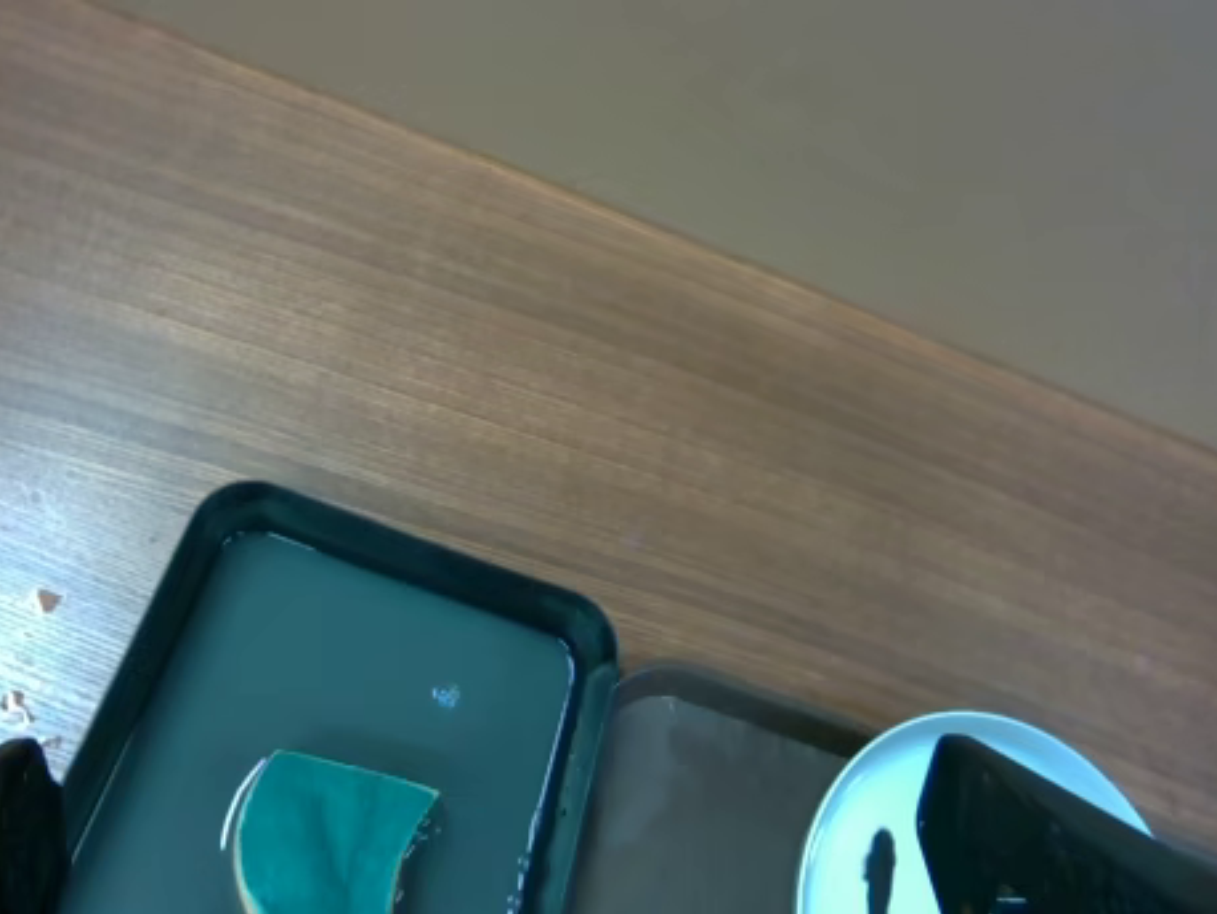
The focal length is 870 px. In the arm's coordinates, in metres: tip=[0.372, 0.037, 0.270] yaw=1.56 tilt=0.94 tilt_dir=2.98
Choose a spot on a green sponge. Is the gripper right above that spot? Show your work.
Green sponge: at (328, 814)
Spot straight below the gripper: (349, 876)
Offset right in the image ≈ -0.010 m
Offset up in the image ≈ 0.021 m
Image right, in the arm's axes = (cos(yaw), sin(yaw)) = (cos(1.56), sin(1.56)) = (0.011, 1.000)
Image up, in the arm's axes = (-sin(yaw), cos(yaw)) = (-1.000, 0.011)
Move = offset right × image right + offset up × image up = -0.010 × (0.011, 1.000) + 0.021 × (-1.000, 0.011) = (-0.021, -0.010) m
Target = tip + move = (0.372, 0.037) + (-0.021, -0.010) = (0.351, 0.027) m
Length of the move = √((-0.021)² + (-0.010)²) = 0.023 m
Lined up (within 0.02 m)? 0.023 ≥ 0.02, so no
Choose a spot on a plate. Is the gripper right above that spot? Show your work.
Plate: at (872, 795)
Spot straight below the gripper: (349, 876)
Offset right in the image ≈ 0.226 m
Offset up in the image ≈ 0.035 m
Image right, in the arm's axes = (cos(yaw), sin(yaw)) = (cos(1.56), sin(1.56)) = (0.011, 1.000)
Image up, in the arm's axes = (-sin(yaw), cos(yaw)) = (-1.000, 0.011)
Move = offset right × image right + offset up × image up = 0.226 × (0.011, 1.000) + 0.035 × (-1.000, 0.011) = (-0.033, 0.226) m
Target = tip + move = (0.372, 0.037) + (-0.033, 0.226) = (0.339, 0.263) m
Length of the move = √((-0.033)² + 0.226²) = 0.228 m
Lined up (within 0.02 m)? 0.228 ≥ 0.02, so no
